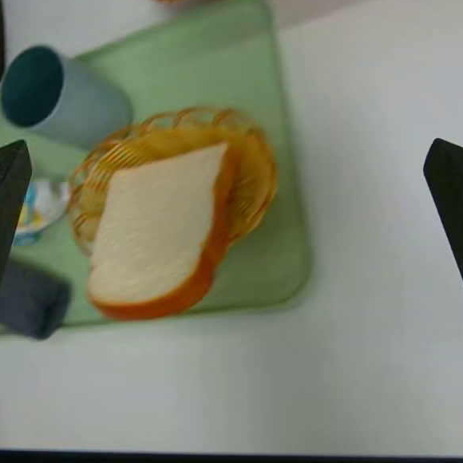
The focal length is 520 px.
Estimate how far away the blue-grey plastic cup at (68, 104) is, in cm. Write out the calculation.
Actual size ≈ 10.4 cm
Edge pixels: (5, 72), (117, 130)
Size in the image = √((117 - 5)² + (130 - 72)²) = 126 px
Depth = focal length × actual size / size in the image = 520 × 10.4 / 126 = 42.9 cm
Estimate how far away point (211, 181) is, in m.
0.366
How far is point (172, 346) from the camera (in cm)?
42.4
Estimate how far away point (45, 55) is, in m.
0.424
